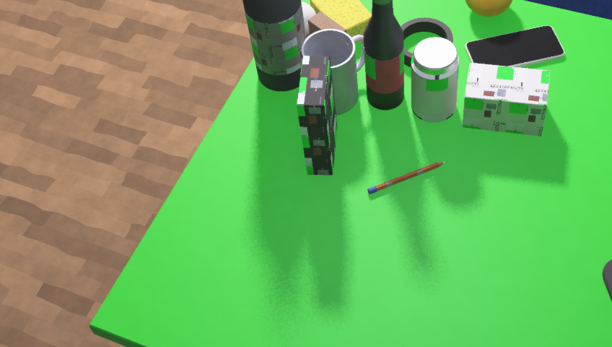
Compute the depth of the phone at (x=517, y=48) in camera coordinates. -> 1.48 m
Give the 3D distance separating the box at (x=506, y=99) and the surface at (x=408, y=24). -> 0.26 m
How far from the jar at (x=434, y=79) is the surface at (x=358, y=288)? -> 0.33 m
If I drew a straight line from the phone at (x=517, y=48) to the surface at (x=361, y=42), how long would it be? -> 0.26 m
